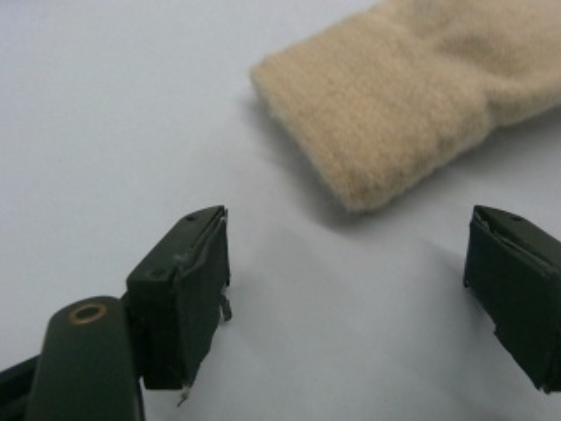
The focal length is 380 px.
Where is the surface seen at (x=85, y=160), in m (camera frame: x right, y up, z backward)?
(-0.069, 0.018, -0.143)

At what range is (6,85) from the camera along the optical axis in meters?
0.171

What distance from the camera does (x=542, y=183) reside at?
115 mm

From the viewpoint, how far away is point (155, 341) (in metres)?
0.067

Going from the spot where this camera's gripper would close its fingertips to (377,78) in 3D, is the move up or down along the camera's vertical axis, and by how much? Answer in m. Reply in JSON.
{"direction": "up", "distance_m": 0.047}

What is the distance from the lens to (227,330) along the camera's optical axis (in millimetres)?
104

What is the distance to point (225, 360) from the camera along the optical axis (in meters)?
0.100

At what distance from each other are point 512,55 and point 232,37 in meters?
0.116

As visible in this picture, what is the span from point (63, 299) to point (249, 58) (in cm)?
11.3

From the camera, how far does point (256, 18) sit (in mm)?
180

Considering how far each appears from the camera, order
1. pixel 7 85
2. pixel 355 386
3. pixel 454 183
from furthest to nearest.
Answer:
pixel 7 85
pixel 454 183
pixel 355 386

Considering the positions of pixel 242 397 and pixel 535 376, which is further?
pixel 242 397

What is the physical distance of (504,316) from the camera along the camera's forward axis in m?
0.073

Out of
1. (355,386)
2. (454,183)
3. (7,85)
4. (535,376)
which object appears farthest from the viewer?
(7,85)

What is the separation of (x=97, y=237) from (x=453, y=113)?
0.113 meters

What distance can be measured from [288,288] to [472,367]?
5.2cm

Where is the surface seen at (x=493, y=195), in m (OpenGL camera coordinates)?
(0.067, 0.005, -0.114)

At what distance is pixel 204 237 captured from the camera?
0.080 m

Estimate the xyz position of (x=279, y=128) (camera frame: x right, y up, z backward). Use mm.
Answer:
(0, 30, -139)

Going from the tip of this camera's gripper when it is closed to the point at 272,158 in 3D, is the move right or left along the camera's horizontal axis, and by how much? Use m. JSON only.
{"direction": "left", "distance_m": 0.022}

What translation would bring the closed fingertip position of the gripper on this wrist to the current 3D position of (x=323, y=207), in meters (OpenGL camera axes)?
(-0.005, 0.007, -0.009)

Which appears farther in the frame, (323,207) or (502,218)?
(323,207)

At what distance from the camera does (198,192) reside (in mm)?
129

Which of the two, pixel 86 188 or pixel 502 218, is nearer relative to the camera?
pixel 502 218

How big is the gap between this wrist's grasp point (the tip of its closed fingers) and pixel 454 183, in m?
0.041

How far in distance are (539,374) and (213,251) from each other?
6.5cm

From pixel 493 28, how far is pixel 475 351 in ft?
0.305
